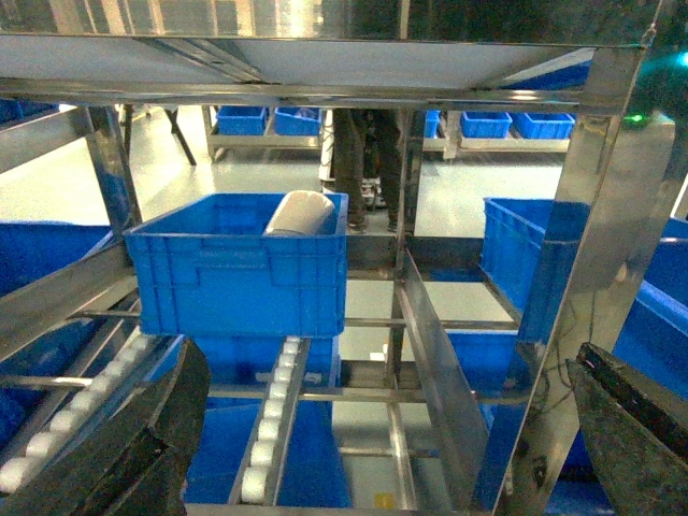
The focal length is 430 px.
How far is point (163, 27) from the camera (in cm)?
17.1
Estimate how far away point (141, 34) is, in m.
0.178
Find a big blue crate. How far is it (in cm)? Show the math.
Pixel: (216, 278)
Edge pixels: (134, 265), (346, 265)
Size in the image = 346 - 134 = 212 px
Real size ≈ 30.8 cm
Distance = focal length · real size / size in the image = 430 · 30.8 / 212 = 62.5 cm
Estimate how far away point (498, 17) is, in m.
0.164
